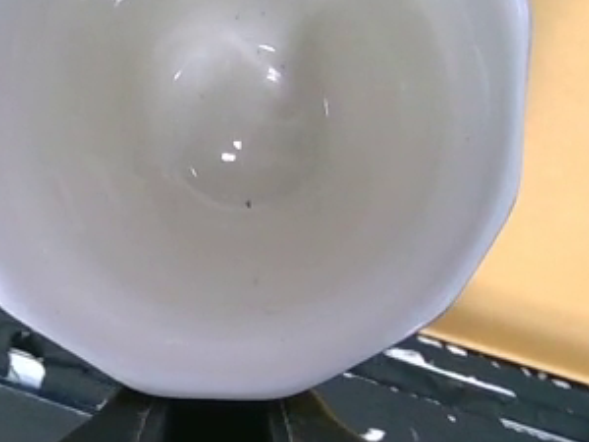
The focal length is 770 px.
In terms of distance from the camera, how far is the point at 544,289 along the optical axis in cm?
22.7

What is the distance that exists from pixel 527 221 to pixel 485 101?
0.117 metres

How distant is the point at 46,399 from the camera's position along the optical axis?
0.804ft

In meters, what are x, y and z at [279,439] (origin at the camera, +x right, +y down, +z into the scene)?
(-0.002, 0.029, 0.100)

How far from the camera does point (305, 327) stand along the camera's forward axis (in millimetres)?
114

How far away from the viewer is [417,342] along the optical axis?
0.235 m

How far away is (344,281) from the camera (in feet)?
0.388

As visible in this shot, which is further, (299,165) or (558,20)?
(558,20)

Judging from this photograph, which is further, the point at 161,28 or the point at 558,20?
the point at 558,20

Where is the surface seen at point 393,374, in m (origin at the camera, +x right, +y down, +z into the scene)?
(0.030, 0.047, 0.238)

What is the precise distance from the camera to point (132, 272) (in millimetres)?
119

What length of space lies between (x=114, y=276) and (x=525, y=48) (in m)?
0.067

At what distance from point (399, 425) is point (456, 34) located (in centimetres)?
15.6

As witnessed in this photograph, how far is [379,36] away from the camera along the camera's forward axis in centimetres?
12.4

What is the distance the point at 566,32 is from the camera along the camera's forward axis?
210 millimetres

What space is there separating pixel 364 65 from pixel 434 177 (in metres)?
0.023

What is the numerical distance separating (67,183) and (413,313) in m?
0.056

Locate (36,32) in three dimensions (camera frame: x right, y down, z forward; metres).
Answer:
(-0.039, -0.028, 0.115)

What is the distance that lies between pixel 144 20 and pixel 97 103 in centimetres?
1.5

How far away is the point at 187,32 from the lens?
13.0cm

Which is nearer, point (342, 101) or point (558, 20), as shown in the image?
point (342, 101)
